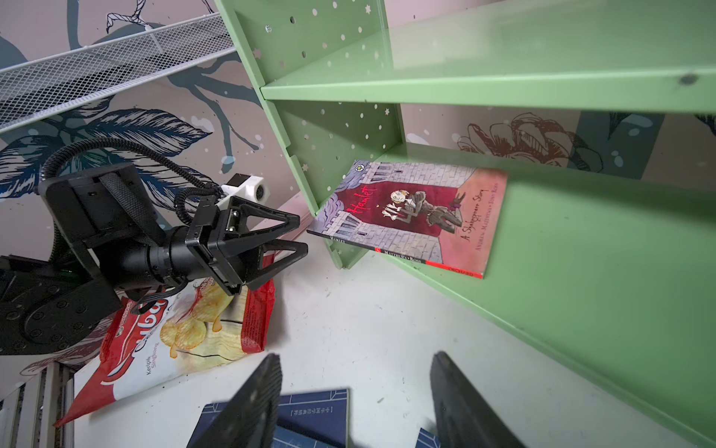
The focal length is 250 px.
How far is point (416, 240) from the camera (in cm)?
24.4
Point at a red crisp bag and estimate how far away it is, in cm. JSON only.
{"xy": [200, 329], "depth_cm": 34.2}
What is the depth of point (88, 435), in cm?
33.3
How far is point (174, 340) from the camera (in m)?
0.34
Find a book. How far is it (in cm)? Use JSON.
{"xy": [418, 212], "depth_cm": 27.0}
